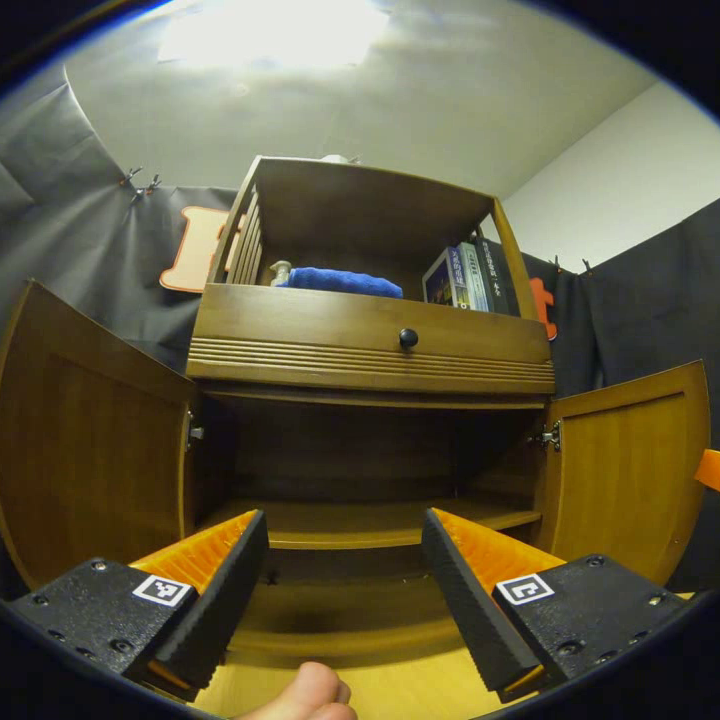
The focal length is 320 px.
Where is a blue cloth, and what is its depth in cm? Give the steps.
Location: (313, 278)
Opposite edges: (290, 276), (399, 287)
Apparent size = sqrt((399 - 290)^2 + (287 - 276)^2) = 110 px
True size: about 16.7 cm
Distance = focal length * true size / apparent size = 320 * 16.7 / 110 = 48.6 cm
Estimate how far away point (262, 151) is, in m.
1.51
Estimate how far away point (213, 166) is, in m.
1.53
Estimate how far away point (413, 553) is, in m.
0.70
